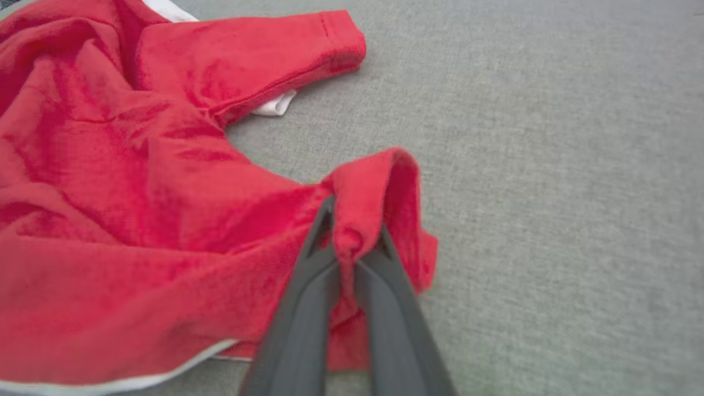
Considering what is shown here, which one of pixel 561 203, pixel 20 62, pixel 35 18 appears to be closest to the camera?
pixel 561 203

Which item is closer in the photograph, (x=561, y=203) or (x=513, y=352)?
(x=513, y=352)

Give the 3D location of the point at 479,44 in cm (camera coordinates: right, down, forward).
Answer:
(7.4, -9.0, 19.7)

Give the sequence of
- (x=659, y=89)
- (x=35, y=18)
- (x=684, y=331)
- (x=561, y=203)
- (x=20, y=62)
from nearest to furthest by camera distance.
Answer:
(x=684, y=331), (x=561, y=203), (x=659, y=89), (x=20, y=62), (x=35, y=18)

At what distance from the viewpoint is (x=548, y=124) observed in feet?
0.50

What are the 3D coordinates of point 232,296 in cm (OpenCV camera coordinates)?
(-3.7, 3.0, 10.6)

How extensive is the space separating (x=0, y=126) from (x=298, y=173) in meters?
0.14

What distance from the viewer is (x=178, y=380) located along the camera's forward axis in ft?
0.38

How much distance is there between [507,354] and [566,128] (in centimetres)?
10.2

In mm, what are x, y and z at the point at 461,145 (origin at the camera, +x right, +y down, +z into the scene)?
(48, -24, 151)

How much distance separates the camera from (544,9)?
0.22 metres

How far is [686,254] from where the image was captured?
11.3 cm

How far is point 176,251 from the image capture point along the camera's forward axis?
126 mm

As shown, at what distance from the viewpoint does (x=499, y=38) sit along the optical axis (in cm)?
19.9

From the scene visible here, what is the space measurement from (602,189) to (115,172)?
20.3 centimetres

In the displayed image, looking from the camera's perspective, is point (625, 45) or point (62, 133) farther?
point (625, 45)

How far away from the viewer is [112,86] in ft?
0.55

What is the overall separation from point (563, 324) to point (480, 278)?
2.7 cm

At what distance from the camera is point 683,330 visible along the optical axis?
10.1cm

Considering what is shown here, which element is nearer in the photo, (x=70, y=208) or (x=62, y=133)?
(x=70, y=208)

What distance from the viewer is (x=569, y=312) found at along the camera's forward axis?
0.11 metres

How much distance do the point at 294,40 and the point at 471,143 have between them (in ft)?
0.38

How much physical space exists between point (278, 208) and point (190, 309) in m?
0.04
